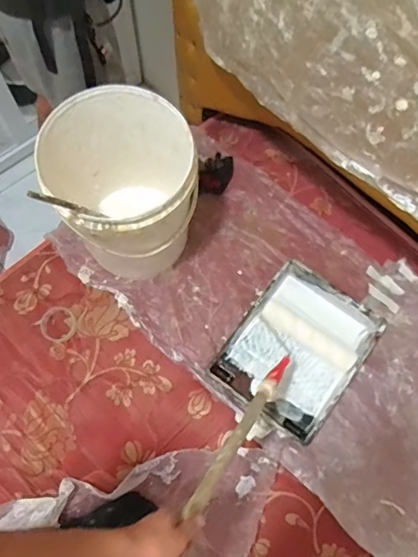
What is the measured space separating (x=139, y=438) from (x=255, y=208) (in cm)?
64.9

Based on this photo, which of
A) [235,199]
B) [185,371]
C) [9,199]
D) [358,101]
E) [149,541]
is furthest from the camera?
[9,199]

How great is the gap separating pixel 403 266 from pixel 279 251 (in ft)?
1.034

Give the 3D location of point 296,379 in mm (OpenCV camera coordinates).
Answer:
(203, 234, 1025)

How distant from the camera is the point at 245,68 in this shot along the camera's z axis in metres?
0.912

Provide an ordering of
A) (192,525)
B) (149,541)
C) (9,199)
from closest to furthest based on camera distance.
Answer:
(149,541), (192,525), (9,199)

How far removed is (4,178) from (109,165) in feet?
2.565

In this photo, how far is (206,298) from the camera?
1.117 metres

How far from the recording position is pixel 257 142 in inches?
50.16

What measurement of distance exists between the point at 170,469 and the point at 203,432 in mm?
111

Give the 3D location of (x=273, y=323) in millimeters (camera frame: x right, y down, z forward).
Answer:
(154, 108, 1076)

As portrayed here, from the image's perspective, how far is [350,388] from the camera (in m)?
1.043

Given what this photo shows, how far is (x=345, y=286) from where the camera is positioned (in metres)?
1.125

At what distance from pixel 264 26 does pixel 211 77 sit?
1.413ft

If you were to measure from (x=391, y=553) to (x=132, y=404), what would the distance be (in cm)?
63.3

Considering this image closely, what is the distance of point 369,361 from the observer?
106.3 cm

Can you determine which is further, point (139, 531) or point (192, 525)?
point (192, 525)

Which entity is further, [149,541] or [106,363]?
[106,363]

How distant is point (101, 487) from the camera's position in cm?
100.6

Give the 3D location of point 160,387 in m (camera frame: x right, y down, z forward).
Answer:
(-0.116, 0.258, 1.052)

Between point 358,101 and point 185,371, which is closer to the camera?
point 358,101

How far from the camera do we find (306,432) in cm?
98.7

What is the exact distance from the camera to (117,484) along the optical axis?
101.5 centimetres
